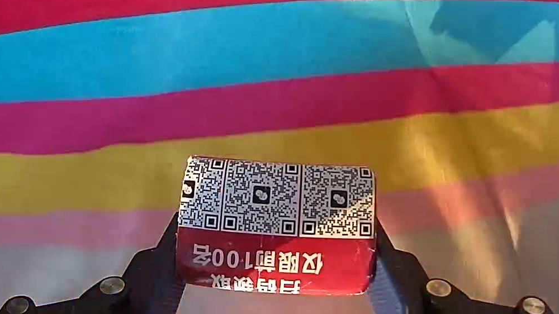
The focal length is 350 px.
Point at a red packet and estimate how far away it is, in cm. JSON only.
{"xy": [276, 226], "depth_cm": 9.5}
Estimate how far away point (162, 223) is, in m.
0.166
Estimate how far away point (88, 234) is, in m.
0.166
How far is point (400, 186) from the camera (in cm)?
16.5
